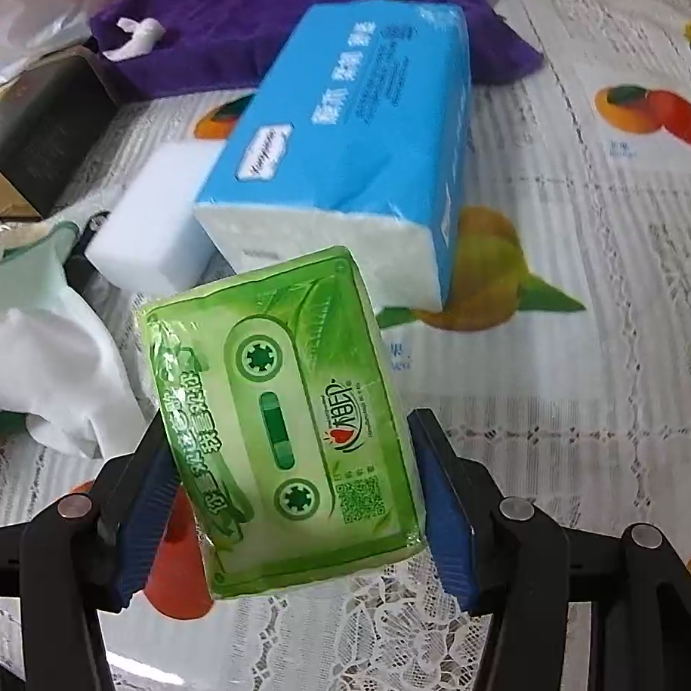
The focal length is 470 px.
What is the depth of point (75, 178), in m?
0.297
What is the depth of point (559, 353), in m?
0.155
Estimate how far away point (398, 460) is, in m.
0.095
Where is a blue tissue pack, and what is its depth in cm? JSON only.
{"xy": [347, 147], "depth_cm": 15.4}
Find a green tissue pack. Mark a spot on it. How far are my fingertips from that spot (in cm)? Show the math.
Where the fingertips would meet: pixel (300, 426), depth ≈ 12.9 cm
Green tissue pack: pixel (279, 410), depth ≈ 9.8 cm
Ahead = object depth - fingertip depth = 9.8 - 12.9 = -3.1 cm
Right of the fingertips ≈ -0.5 cm
Down from the fingertips ≈ -1.3 cm
Straight-line distance = √(ahead² + right² + down²) = √((-3.1)² + (-0.5)² + (-1.3)²) = 3.4 cm
